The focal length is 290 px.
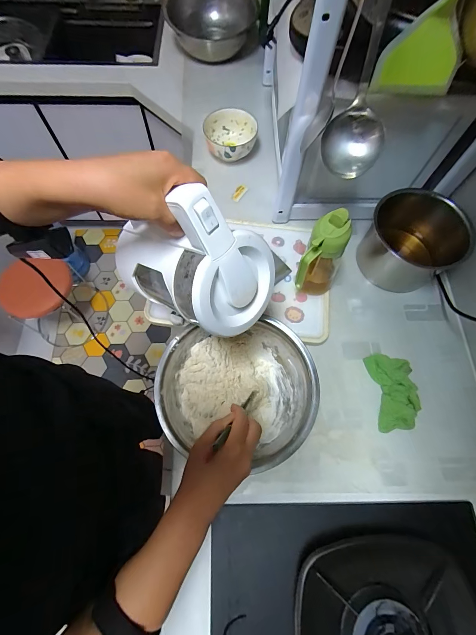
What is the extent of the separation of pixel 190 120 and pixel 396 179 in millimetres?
741

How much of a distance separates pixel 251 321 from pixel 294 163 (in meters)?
0.380

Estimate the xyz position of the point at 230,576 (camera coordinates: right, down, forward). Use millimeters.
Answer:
(-11, 417, 438)

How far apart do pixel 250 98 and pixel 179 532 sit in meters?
1.161

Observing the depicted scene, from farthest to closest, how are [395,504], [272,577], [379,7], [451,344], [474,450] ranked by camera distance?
1. [451,344]
2. [474,450]
3. [395,504]
4. [272,577]
5. [379,7]

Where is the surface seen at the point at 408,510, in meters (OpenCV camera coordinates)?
(0.290, 0.330, 0.477)

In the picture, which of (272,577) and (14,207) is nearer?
(14,207)

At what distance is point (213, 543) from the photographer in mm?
456

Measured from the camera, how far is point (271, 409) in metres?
0.542

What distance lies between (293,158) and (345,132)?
0.127 meters

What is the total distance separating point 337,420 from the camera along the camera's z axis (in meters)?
0.536

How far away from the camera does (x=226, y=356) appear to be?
0.548 meters

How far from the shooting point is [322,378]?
0.569 m

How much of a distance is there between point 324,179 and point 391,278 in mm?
269

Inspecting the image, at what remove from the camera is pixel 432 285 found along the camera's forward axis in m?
0.649

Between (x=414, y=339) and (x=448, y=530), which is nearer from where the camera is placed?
(x=448, y=530)

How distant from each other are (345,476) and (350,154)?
1.767 ft

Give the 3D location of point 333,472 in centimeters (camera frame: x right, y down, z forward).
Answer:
(17.1, 27.9, 50.4)

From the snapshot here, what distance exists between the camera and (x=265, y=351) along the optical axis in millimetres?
579

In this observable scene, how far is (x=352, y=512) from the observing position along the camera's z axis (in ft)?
1.566

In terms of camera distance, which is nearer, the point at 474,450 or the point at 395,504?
the point at 395,504

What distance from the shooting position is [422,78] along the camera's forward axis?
45.1 centimetres

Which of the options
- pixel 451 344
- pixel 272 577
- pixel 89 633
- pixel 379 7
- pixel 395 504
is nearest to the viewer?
pixel 89 633
